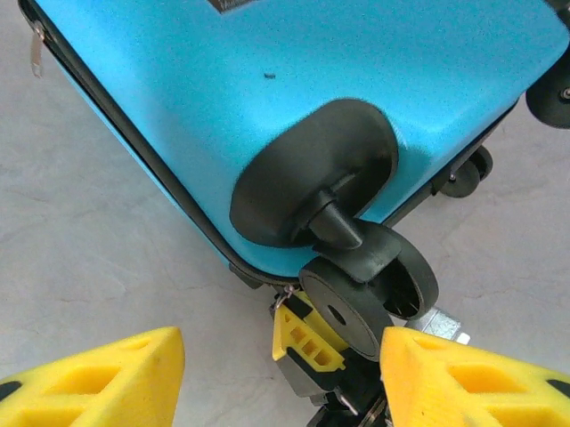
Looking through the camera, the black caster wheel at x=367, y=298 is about 15 centimetres away.
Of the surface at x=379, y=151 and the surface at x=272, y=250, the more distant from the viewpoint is the surface at x=272, y=250.
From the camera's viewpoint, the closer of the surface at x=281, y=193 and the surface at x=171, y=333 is the surface at x=171, y=333.
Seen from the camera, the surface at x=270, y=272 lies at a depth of 21 centimetres.
